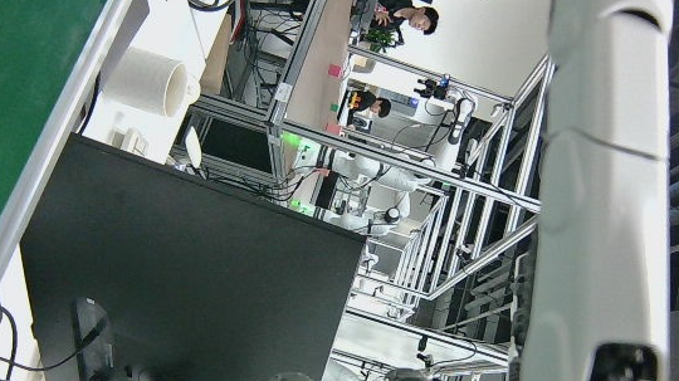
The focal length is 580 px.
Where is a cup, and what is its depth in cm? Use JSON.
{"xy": [149, 81], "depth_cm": 80.9}
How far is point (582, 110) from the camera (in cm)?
6.4
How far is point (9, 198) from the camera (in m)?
0.201
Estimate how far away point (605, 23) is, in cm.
8.8
